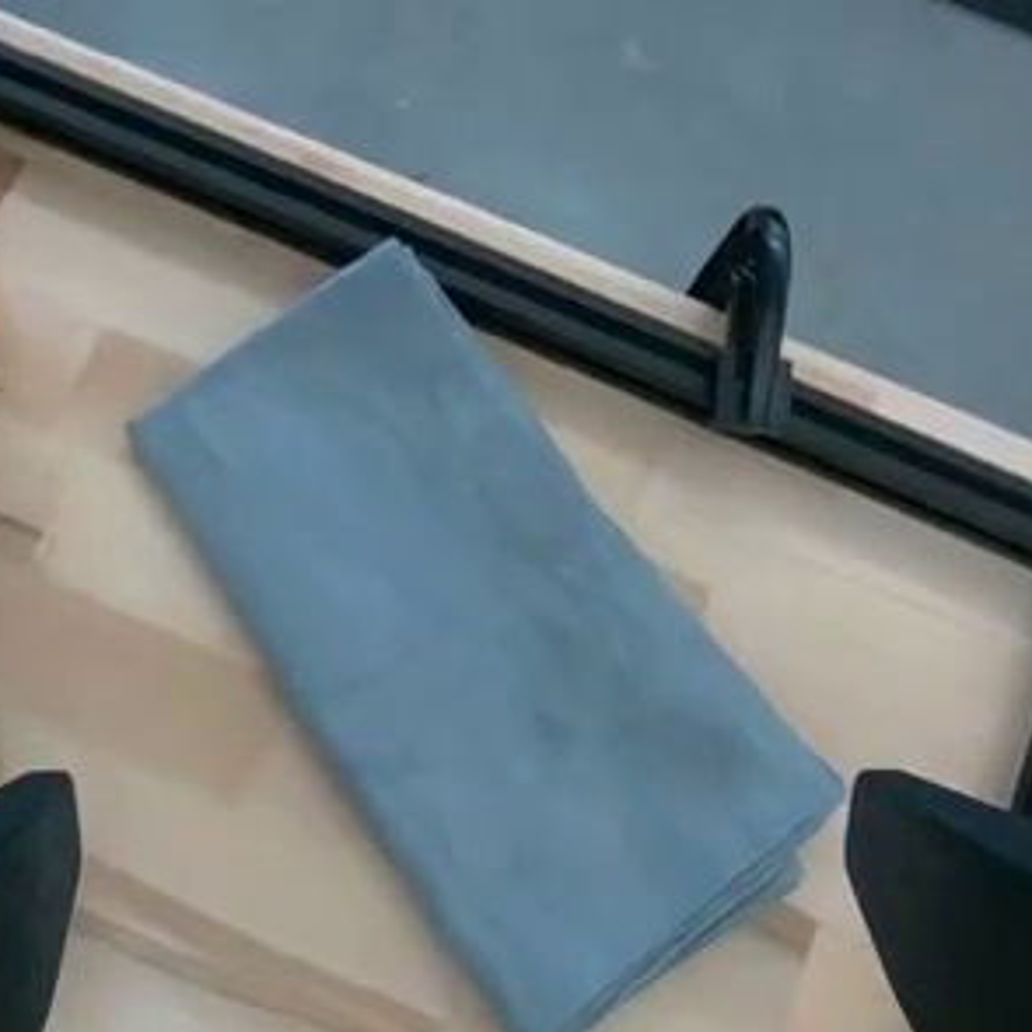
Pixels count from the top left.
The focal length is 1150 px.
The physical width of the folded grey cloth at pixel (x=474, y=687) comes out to 4.8 inches.
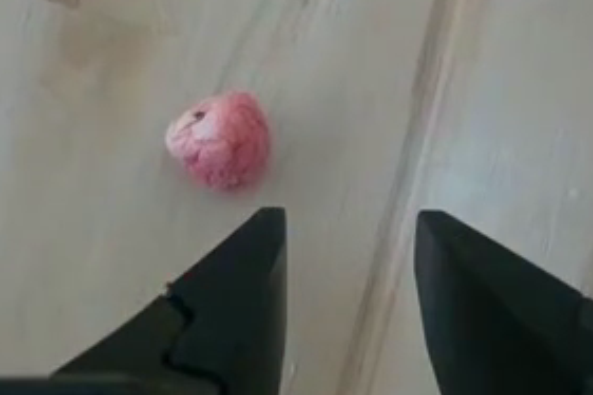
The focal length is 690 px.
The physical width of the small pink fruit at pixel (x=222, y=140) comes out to 1.0 inches.
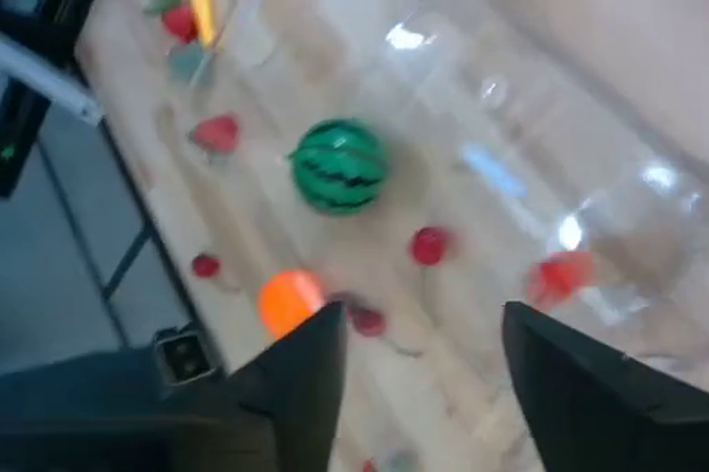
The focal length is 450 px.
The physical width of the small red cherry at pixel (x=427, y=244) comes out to 0.9 inches.
